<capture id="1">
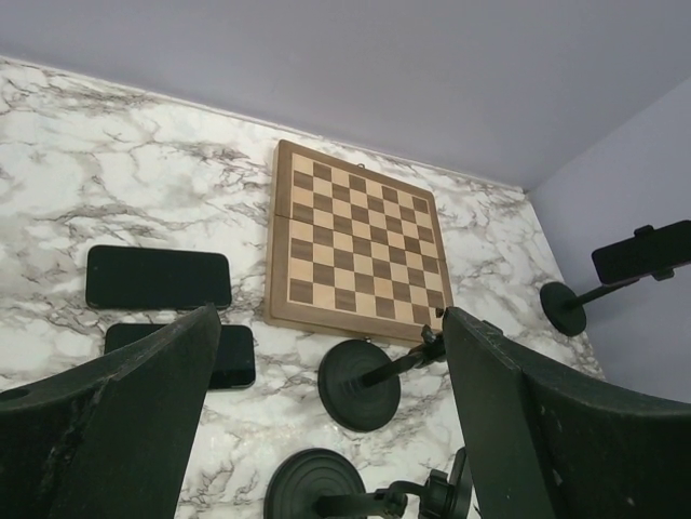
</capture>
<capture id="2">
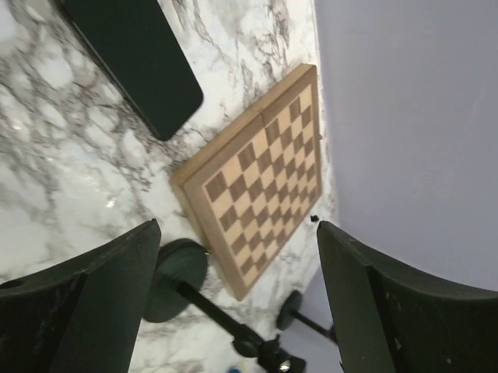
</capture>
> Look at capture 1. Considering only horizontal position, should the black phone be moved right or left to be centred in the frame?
Right
